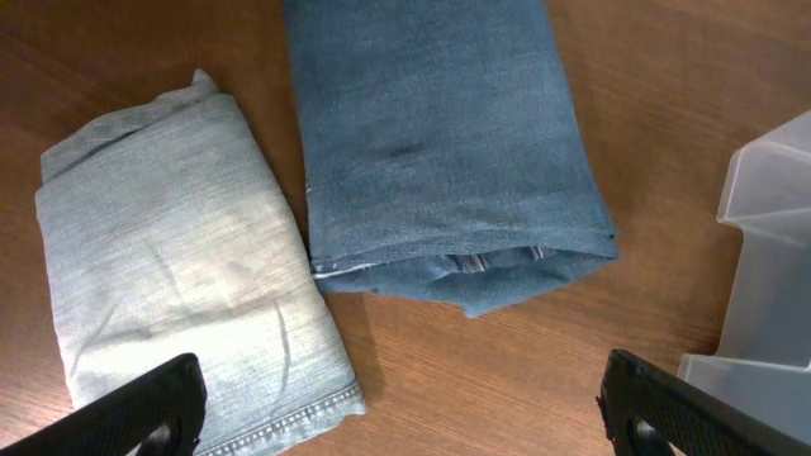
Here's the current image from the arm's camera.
Input: Along the gripper's pointing direction, how far is the fingertip plane from the blue cloth located at (460, 217) (centimetres)? Answer in JSON.
Output: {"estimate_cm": 15.3}
Input: Side of the pale grey cloth located at (179, 270) with respect to the end effector: left or right? Answer in JSON.
Output: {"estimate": "left"}
Input: For alignment with the blue cloth located at (460, 217), is a rightward move of the end effector required? Answer in JSON.
Output: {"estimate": true}
Input: How far must the jaws travel forward to reach the level of the pale grey cloth located at (179, 270) (centimetres)? Answer in JSON.
Output: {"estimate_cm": 15.4}
